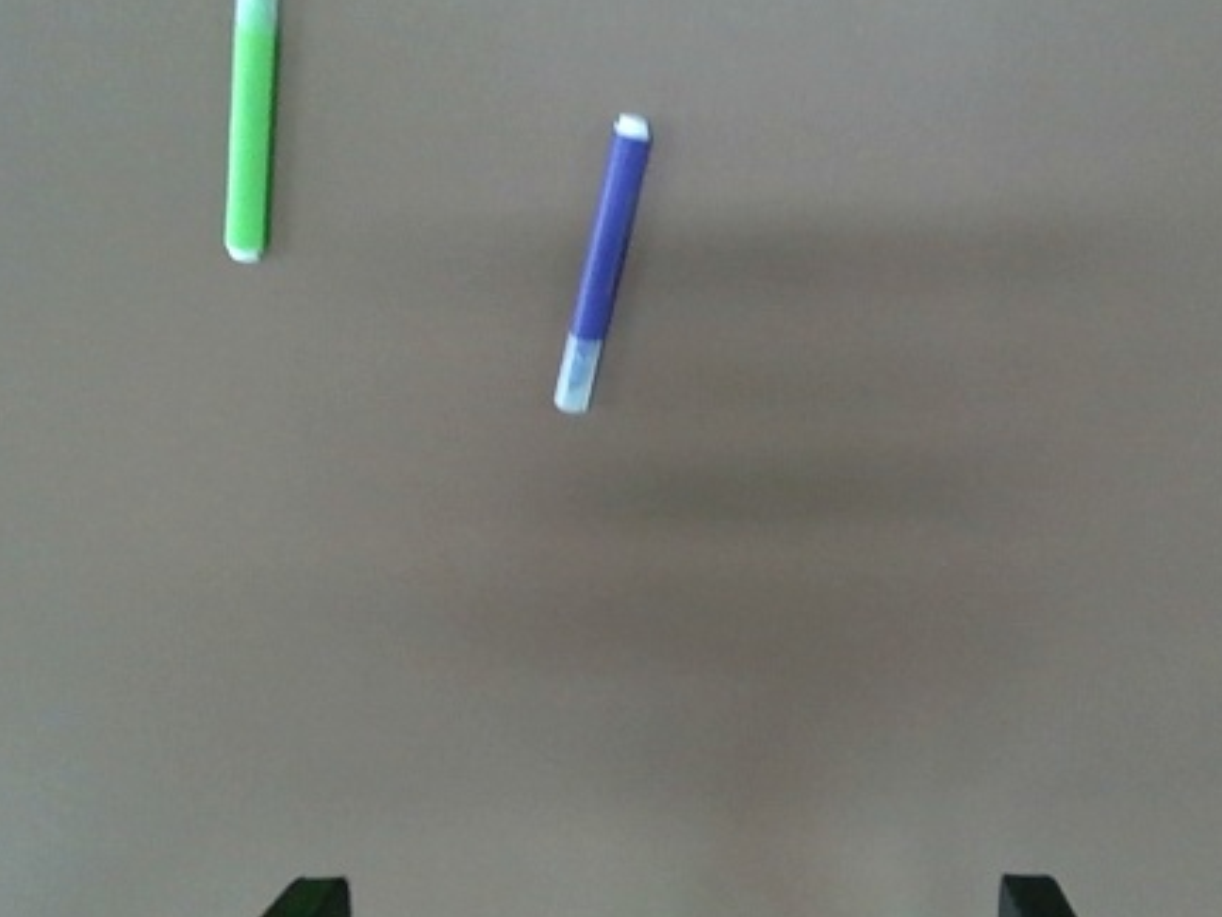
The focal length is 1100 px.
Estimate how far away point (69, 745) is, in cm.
60.3
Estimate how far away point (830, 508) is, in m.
0.52
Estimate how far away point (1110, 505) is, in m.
0.51
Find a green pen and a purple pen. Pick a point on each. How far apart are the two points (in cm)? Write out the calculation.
Green pen: at (253, 91), depth ~ 45.2 cm
Purple pen: at (601, 264), depth ~ 47.6 cm
Difference in the image plane ~ 15.7 cm
Depth difference = 47.6 - 45.2 = 2.4 cm
Straight-line distance = sqrt(difference in the image plane**2 + depth difference**2) = sqrt(15.7**2 + 2.4**2) = 15.9 cm
